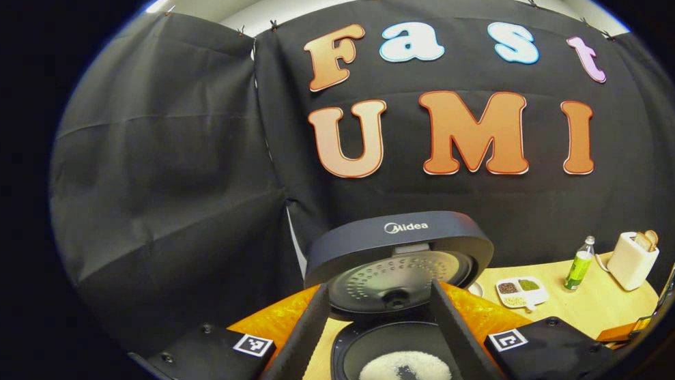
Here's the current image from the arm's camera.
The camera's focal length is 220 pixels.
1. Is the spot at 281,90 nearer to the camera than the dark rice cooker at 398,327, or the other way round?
The dark rice cooker at 398,327.
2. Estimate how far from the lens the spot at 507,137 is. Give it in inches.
Roughly 19.4 inches.
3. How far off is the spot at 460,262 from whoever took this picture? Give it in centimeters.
Roughly 22.1 centimeters.
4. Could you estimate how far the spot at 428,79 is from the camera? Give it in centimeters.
Roughly 59.3 centimeters.
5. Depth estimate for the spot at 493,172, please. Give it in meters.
Roughly 0.547 meters.
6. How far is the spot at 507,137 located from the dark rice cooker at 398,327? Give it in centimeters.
Roughly 64.8 centimeters.
